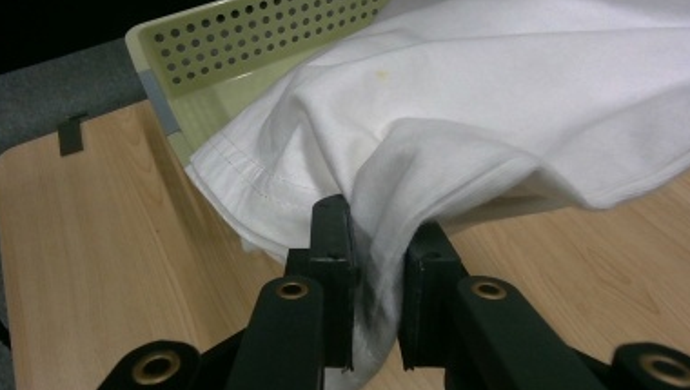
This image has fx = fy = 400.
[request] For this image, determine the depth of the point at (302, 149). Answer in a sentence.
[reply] The distance from the camera to the point at (302, 149) is 12.5 cm.
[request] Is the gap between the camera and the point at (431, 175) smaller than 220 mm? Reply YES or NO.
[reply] YES
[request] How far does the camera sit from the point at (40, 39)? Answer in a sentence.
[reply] The camera is separated from the point at (40, 39) by 117.4 cm.
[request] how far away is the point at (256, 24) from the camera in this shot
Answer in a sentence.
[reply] The camera is separated from the point at (256, 24) by 39.6 cm.
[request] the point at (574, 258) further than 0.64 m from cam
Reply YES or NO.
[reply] NO
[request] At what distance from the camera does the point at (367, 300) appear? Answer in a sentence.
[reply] In camera coordinates, the point at (367, 300) has a depth of 9.0 cm.
